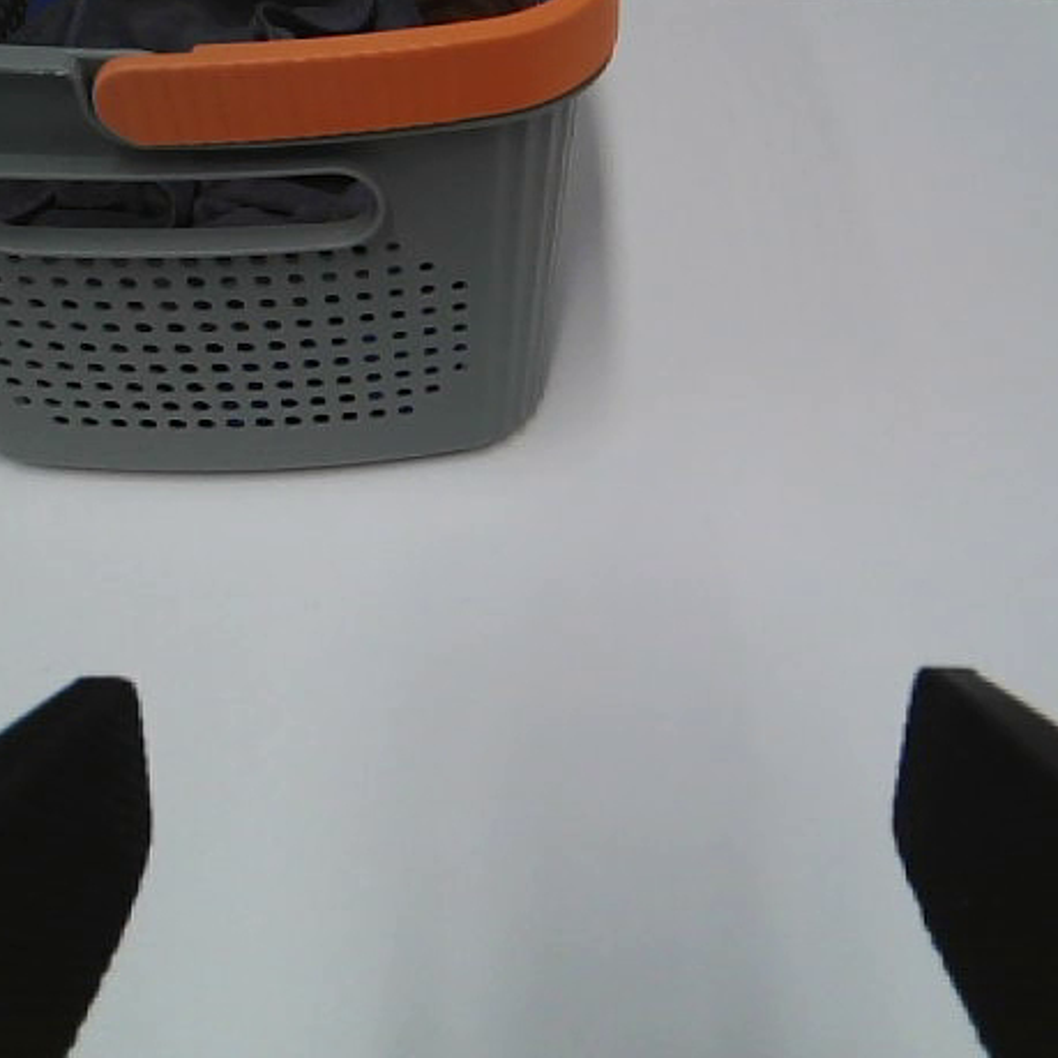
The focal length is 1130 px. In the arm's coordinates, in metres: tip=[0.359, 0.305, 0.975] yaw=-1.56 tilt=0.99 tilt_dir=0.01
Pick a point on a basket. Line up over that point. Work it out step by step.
Basket: pixel (379, 333)
Where the gripper would land: below the image
Gap right in the image: about -0.045 m
Gap up in the image: about 0.209 m
Image right, in the arm's axes = (cos(yaw), sin(yaw)) = (cos(-1.56), sin(-1.56)) = (0.011, -1.000)
Image up, in the arm's axes = (-sin(yaw), cos(yaw)) = (1.000, 0.011)
Move = gap right * image right + gap up * image up = -0.045 * (0.011, -1.000) + 0.209 * (1.000, 0.011) = (0.209, 0.047) m
Target = tip + move = (0.359, 0.305) + (0.209, 0.047) = (0.568, 0.352) m
Distance to move = sqrt(0.209^2 + 0.047^2) = 0.214 m
Lined up to begin with (within 0.02 m)? 0.214 >= 0.02, so no
